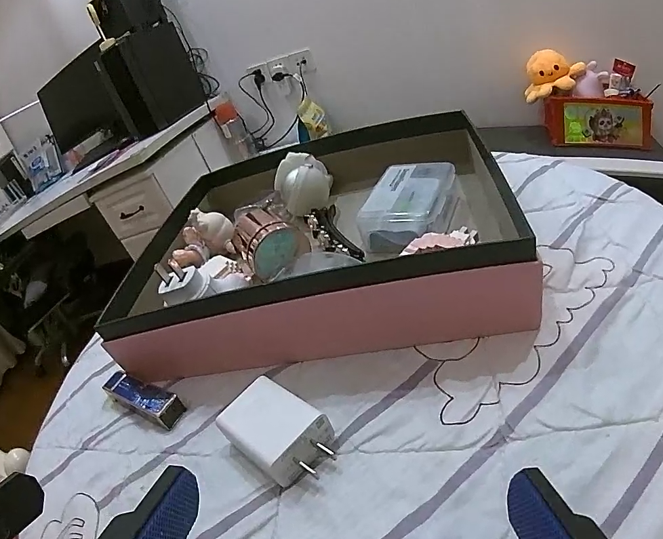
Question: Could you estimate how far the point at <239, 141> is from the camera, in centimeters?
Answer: roughly 147.4cm

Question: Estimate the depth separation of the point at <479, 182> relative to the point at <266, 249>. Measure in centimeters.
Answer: roughly 5.8cm

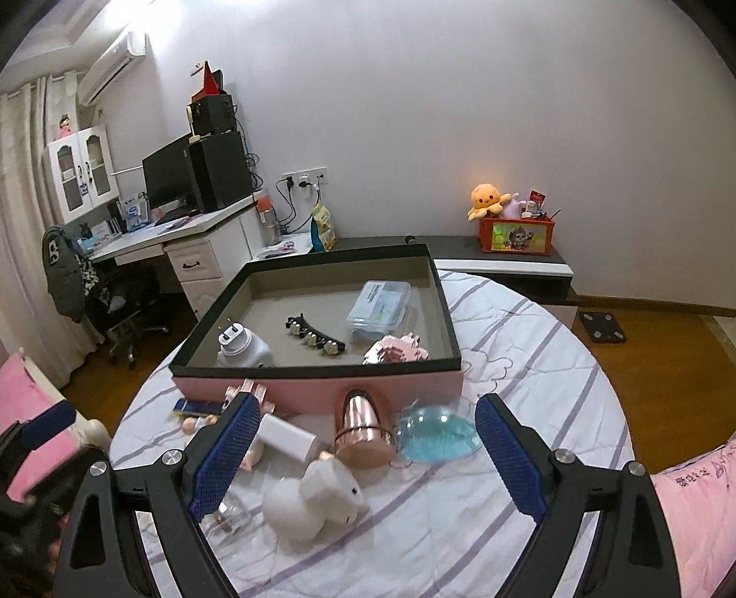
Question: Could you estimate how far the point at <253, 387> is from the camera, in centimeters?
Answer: roughly 22.6cm

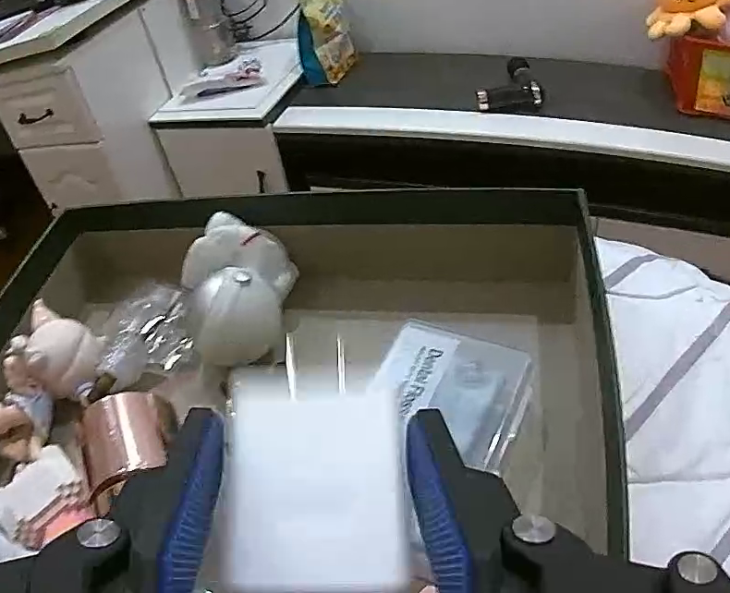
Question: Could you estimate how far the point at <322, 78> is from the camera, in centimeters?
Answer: roughly 116.8cm

